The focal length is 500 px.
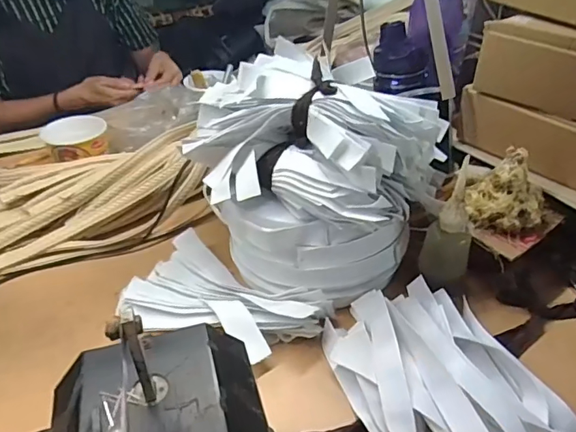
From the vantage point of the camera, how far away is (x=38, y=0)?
3.314 feet

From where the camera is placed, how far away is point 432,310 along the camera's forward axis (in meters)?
0.488

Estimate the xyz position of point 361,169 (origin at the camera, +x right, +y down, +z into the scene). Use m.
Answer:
(0.069, -0.044, 0.465)

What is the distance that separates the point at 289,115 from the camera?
0.521 metres

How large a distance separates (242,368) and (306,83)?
30.3 centimetres

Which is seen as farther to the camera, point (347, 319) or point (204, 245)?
point (204, 245)

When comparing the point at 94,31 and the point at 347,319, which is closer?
the point at 347,319

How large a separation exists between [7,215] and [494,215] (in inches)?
23.49

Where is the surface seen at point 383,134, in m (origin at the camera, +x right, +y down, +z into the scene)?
(0.090, -0.077, 0.468)

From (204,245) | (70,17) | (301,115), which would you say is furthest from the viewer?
(70,17)

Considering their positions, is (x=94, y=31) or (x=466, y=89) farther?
(x=94, y=31)

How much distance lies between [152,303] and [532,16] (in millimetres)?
532

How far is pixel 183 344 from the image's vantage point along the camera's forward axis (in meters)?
0.328

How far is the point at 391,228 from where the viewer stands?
1.730ft

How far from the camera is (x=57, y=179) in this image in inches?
26.79

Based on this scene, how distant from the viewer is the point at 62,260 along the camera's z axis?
621 millimetres

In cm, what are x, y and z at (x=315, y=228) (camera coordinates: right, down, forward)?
(2.8, 1.2, 51.2)

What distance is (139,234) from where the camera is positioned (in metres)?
0.637

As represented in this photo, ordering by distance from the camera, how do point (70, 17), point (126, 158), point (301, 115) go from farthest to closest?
point (70, 17) > point (126, 158) > point (301, 115)

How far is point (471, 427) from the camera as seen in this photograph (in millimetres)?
400

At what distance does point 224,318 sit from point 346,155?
0.675ft

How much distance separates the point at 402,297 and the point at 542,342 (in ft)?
0.540

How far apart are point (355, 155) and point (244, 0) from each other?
98.2cm
